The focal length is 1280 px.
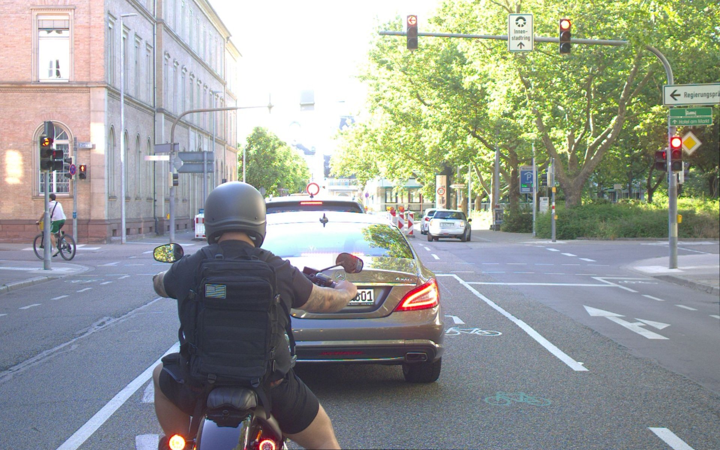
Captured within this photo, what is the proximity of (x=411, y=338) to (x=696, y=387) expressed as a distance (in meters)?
2.80

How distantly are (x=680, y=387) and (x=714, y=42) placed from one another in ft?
135

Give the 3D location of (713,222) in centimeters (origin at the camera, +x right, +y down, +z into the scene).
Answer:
(1435, 8, 5191)

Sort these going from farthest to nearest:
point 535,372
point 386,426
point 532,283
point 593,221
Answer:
point 593,221 > point 532,283 > point 535,372 > point 386,426

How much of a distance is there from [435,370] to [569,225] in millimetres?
45823

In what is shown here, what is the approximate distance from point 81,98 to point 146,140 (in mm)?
7026

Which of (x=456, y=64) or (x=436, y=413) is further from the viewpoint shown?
(x=456, y=64)

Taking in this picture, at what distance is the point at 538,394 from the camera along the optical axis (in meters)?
10.4

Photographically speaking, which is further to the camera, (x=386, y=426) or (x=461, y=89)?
(x=461, y=89)

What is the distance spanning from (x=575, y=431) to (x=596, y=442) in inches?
16.0

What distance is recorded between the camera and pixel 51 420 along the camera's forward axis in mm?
9151

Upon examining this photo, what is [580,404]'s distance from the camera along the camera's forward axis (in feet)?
32.4

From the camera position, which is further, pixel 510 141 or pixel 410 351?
pixel 510 141

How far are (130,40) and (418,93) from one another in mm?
27901

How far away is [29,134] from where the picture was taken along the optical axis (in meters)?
48.4

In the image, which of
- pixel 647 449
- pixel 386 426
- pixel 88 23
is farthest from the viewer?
pixel 88 23

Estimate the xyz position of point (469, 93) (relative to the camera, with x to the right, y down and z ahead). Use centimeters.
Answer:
(616, -694, 7061)

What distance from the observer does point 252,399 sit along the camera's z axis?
4828mm

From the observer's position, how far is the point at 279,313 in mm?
5018

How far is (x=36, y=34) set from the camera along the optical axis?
4829cm

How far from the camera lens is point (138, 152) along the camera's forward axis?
177 feet

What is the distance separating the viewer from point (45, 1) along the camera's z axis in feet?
158

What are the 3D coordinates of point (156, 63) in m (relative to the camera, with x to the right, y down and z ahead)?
(-9.11, -7.03, 58.06)
